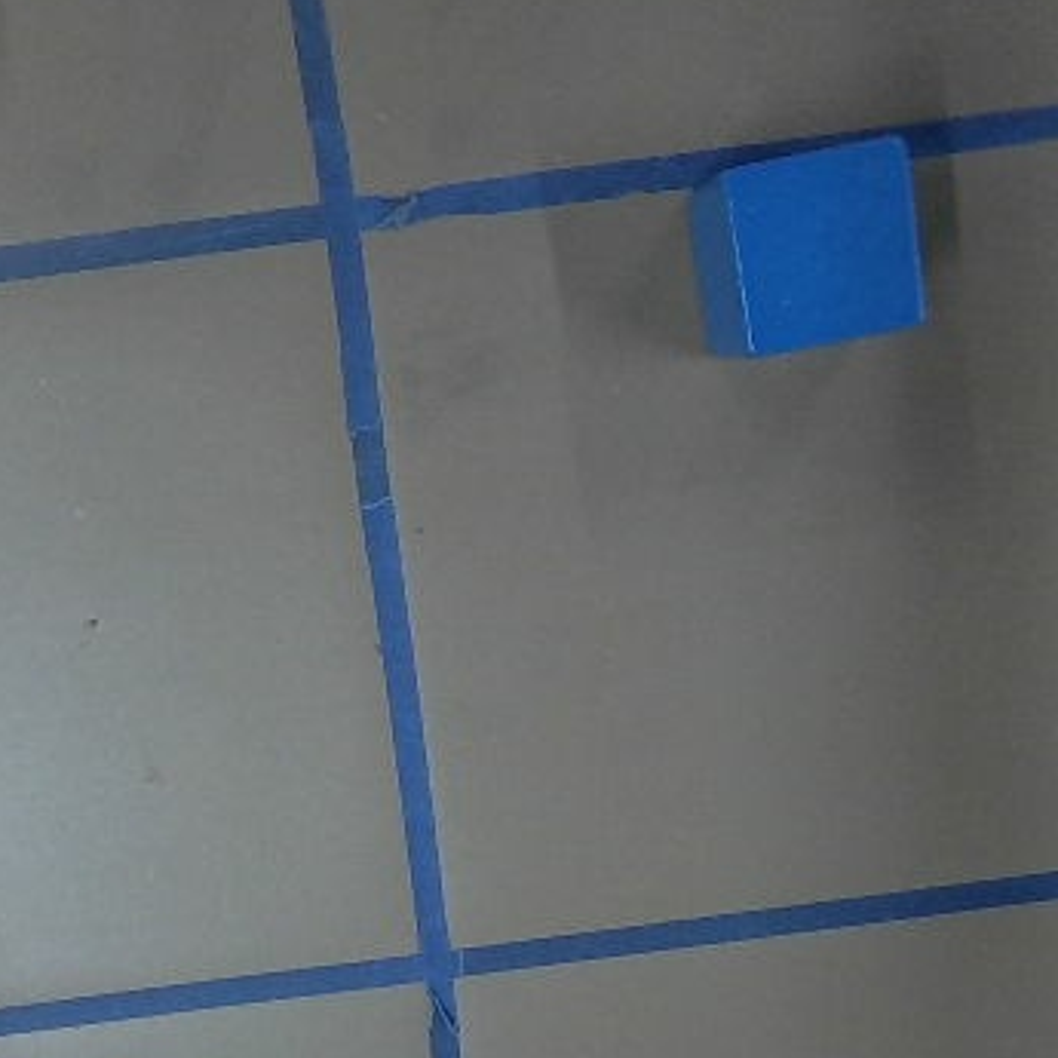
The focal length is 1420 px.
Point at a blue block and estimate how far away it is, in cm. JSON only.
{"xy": [808, 240], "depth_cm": 37.8}
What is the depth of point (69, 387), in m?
0.429
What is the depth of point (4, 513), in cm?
43.8
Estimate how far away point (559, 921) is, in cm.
47.5
